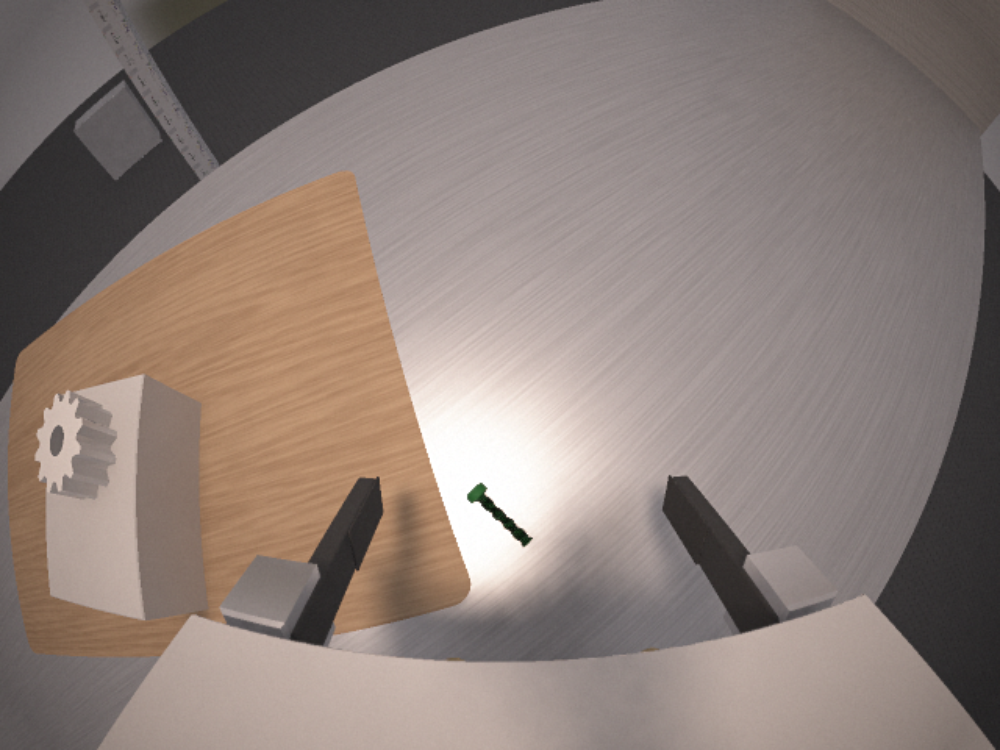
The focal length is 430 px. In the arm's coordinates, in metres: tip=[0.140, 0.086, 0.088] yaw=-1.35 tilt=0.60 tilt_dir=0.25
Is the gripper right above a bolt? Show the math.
Bolt: at (497, 513)
Where the gripper would land if lowered straight down: (522, 502)
Offset right in the image ≈ -0.010 m
Offset up in the image ≈ -0.005 m
Image right, in the arm's axes = (cos(yaw), sin(yaw)) = (cos(-1.35), sin(-1.35)) = (0.219, -0.976)
Image up, in the arm's axes = (-sin(yaw), cos(yaw)) = (0.976, 0.219)
Move = offset right · image right + offset up · image up = -0.010 · (0.219, -0.976) + (-0.005) · (0.976, 0.219) = (-0.007, 0.009) m
New position = tip + move = (0.140, 0.086) + (-0.007, 0.009) = (0.133, 0.095) m
Length of the move = √((-0.007)² + 0.009²) = 0.011 m
Lined up (within 0.02 m)? 0.011 < 0.02, so yes
